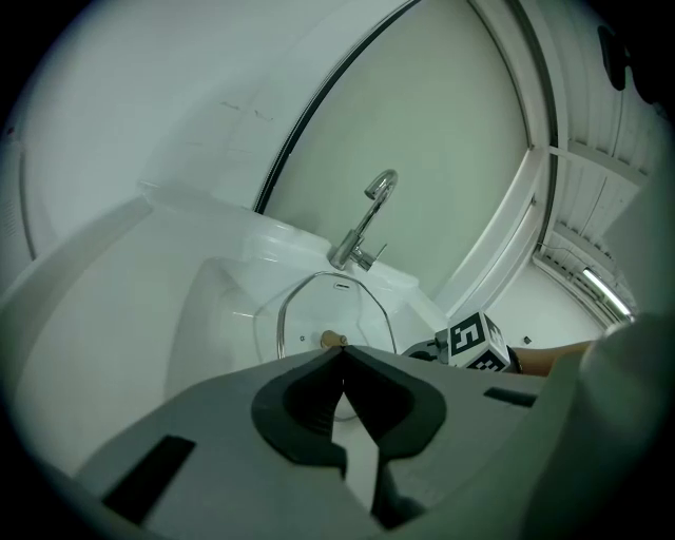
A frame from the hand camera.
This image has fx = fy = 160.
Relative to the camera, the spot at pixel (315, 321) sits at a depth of 406 millimeters.
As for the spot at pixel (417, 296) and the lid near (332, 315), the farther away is the spot at pixel (417, 296).
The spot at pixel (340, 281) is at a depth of 401 millimeters.
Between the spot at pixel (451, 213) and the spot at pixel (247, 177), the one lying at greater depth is the spot at pixel (451, 213).
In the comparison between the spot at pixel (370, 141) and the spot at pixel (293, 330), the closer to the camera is the spot at pixel (293, 330).
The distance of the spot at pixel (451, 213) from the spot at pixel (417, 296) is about 589 millimeters.
